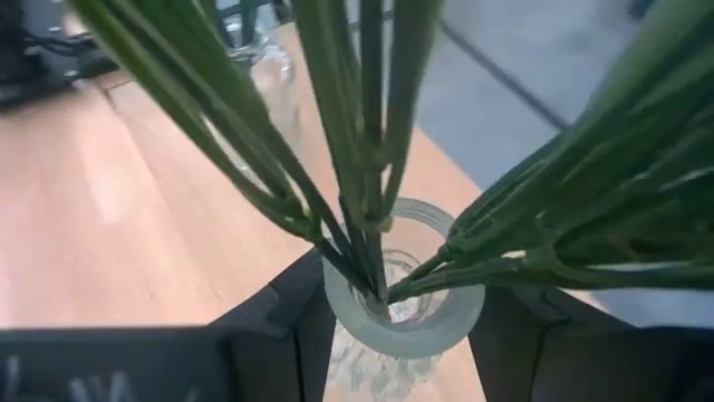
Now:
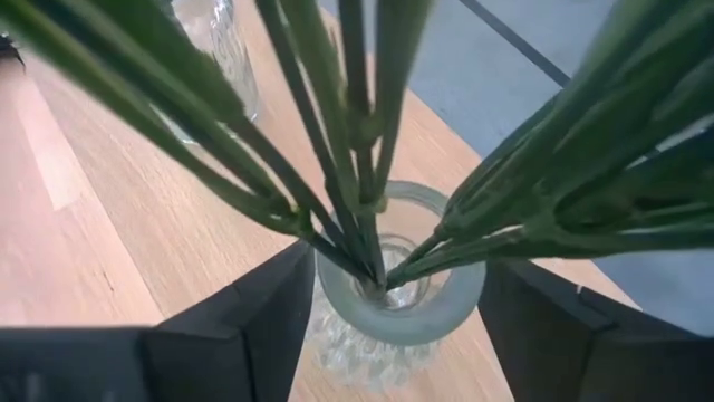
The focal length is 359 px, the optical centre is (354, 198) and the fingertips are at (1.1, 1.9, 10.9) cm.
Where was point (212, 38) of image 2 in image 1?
[276, 92]
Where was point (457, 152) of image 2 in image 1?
[461, 185]
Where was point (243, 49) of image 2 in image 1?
[297, 101]
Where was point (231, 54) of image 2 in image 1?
[287, 105]
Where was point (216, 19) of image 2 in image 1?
[281, 77]
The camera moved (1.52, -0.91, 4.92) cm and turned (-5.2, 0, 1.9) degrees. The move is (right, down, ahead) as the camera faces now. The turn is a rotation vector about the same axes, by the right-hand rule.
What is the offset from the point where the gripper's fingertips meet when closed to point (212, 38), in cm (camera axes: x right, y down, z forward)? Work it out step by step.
Match in image 1: (276, 92)
Lens distortion: small
Corrected for the turn = (276, 92) rotated by (5.2, 0, -1.9) degrees = (269, 58)
Disparity in x = 269 − 212 = 57 px
Pixels from centre = 269 − 354 = -85 px
Depth = (focal length × move right − pixels from centre × move ahead) ÷ disparity = (359 × 1.52 − (-85) × 4.92) ÷ 57 = (545.68 − (-418.2)) ÷ 57 = 963.88 ÷ 57 = 16.9 cm
Right of the camera = (x − centre x) × depth ÷ focal length = (212 − 354) × 16.9 ÷ 359 = -6.7 cm
Down from the camera = (y − centre y) × depth ÷ focal length = (38 − 198) × 16.9 ÷ 359 = -7.5 cm
From the fingertips = (right, down, depth) − fingertips = (-6.7, -7.5, 16.9) − (1.1, 1.9, 10.9) = (-7.8, -9.4, 6.0) cm
Between the fingers? no
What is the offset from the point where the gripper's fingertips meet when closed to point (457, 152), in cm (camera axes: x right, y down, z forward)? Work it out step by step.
Match in image 1: (461, 185)
Lens distortion: small
Corrected for the turn = (461, 185) rotated by (5.2, 0, -1.9) degrees = (461, 149)
Disparity in x = 461 − 457 = 4 px, too small to triangulate
Depth by eye ≈ 22.0 cm
Right of the camera = (x − centre x) × depth ÷ focal length = (457 − 354) × 22.0 ÷ 359 = 6.3 cm
Down from the camera = (y − centre y) × depth ÷ focal length = (152 − 198) × 22.0 ÷ 359 = -2.8 cm
From the fingertips = (right, down, depth) − fingertips = (6.3, -2.8, 22.0) − (1.1, 1.9, 10.9) = (5.2, -4.7, 11.1) cm
Between the fingers? no
